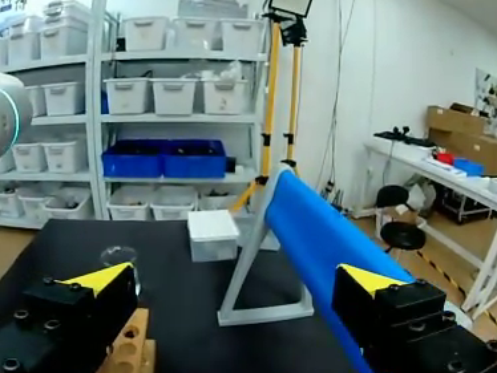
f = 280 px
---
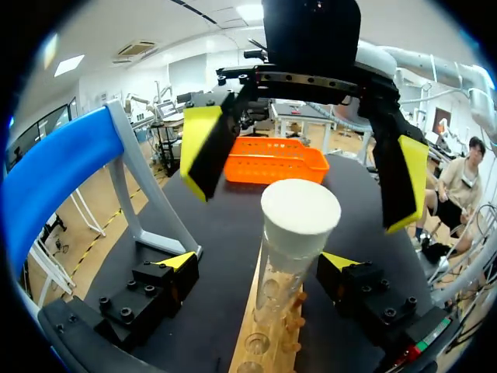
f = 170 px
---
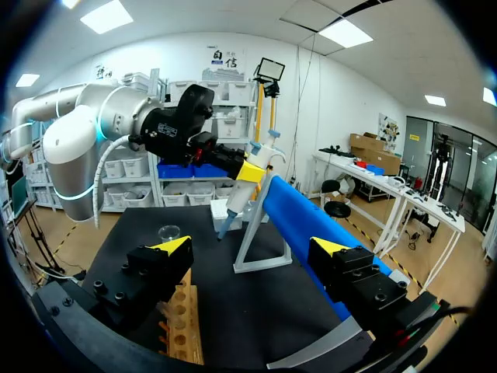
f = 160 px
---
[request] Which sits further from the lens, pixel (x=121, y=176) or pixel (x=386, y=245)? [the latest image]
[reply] pixel (x=121, y=176)
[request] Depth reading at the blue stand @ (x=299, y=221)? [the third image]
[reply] 0.7 feet
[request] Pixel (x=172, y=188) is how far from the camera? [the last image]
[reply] 6.5 feet
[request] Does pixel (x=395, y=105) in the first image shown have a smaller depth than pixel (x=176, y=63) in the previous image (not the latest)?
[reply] yes
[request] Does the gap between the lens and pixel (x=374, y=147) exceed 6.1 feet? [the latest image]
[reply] yes
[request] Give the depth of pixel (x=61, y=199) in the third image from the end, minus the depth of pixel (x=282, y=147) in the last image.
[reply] -2.2 feet
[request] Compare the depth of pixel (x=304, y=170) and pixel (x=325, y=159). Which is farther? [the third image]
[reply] pixel (x=304, y=170)
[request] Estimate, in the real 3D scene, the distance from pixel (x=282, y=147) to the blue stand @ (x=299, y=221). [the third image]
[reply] 7.9 feet
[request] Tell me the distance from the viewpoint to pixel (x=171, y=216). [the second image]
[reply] 0.7 feet
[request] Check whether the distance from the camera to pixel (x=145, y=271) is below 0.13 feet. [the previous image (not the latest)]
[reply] no
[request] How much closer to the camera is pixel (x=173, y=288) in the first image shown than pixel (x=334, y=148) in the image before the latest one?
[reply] 7.5 feet
